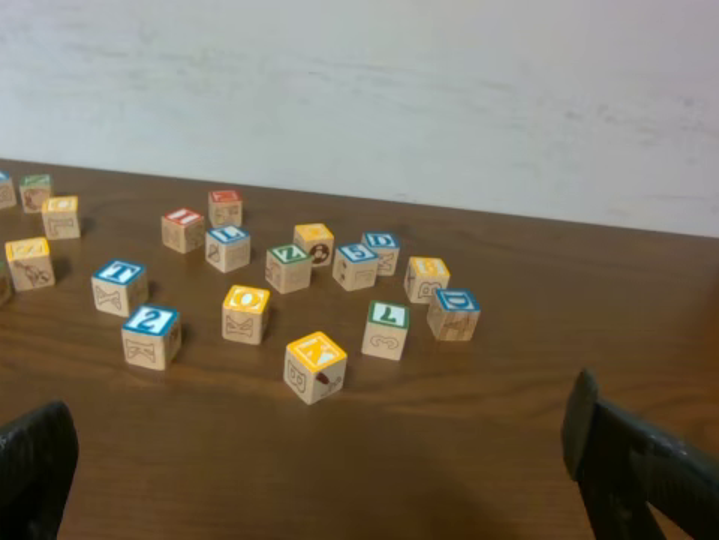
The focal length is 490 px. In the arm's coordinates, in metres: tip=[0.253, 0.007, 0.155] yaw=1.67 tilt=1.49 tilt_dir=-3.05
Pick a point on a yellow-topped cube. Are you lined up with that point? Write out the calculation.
Yellow-topped cube: pixel (315, 359)
Where the gripper would land if lowered vertically: below the image
Offset right in the image ≈ 0.008 m
Offset up in the image ≈ 0.176 m
Image right, in the arm's axes = (cos(yaw), sin(yaw)) = (cos(1.67), sin(1.67)) = (-0.099, 0.995)
Image up, in the arm's axes = (-sin(yaw), cos(yaw)) = (-0.995, -0.099)
Move = offset right × image right + offset up × image up = 0.008 × (-0.099, 0.995) + 0.176 × (-0.995, -0.099) = (-0.176, -0.009) m
New position = tip + move = (0.253, 0.007) + (-0.176, -0.009) = (0.077, -0.002) m
Length of the move = √((-0.176)² + (-0.009)²) = 0.176 m
Lined up (within 0.02 m)? 0.176 ≥ 0.02, so no
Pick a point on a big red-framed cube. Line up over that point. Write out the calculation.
Big red-framed cube: pixel (181, 224)
Where the gripper would land if lowered vertically: below the image
Offset right in the image ≈ -0.117 m
Offset up in the image ≈ 0.343 m
Image right, in the arm's axes = (cos(yaw), sin(yaw)) = (cos(1.67), sin(1.67)) = (-0.099, 0.995)
Image up, in the arm's axes = (-sin(yaw), cos(yaw)) = (-0.995, -0.099)
Move = offset right × image right + offset up × image up = -0.117 × (-0.099, 0.995) + 0.343 × (-0.995, -0.099) = (-0.330, -0.150) m
New position = tip + move = (0.253, 0.007) + (-0.330, -0.150) = (-0.077, -0.143) m
Length of the move = √((-0.330)² + (-0.150)²) = 0.362 m
Lined up before moving (within 0.02 m)? 0.362 ≥ 0.02, so no
